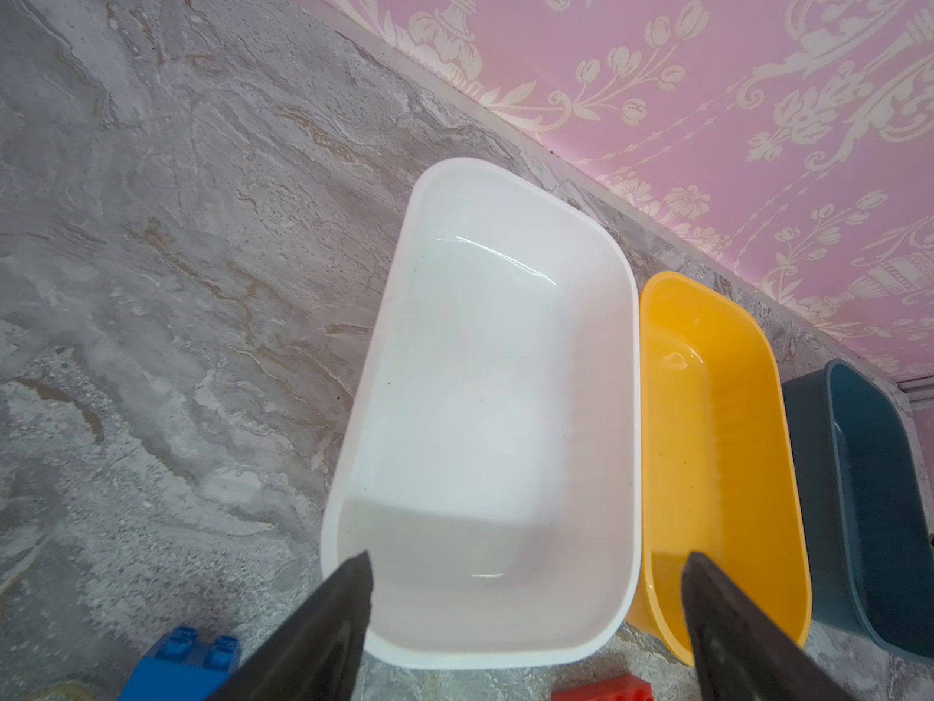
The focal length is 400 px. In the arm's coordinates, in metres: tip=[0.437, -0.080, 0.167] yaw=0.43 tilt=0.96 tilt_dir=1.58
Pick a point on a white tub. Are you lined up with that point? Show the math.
White tub: pixel (486, 380)
Going straight down, the gripper lands at: (380, 543)
Offset right in the picture ≈ 0.058 m
Offset up in the picture ≈ 0.095 m
Picture right, in the arm's axes = (cos(yaw), sin(yaw)) = (cos(0.43), sin(0.43)) = (0.909, 0.417)
Picture up, in the arm's axes = (-sin(yaw), cos(yaw)) = (-0.417, 0.909)
Move = offset right × picture right + offset up × picture up = 0.058 × (0.909, 0.417) + 0.095 × (-0.417, 0.909) = (0.013, 0.111) m
Goal = tip + move = (0.437, -0.080) + (0.013, 0.111) = (0.450, 0.031) m
Distance to move = √(0.013² + 0.111²) = 0.112 m
Lined up (within 0.02 m)? 0.112 ≥ 0.02, so no
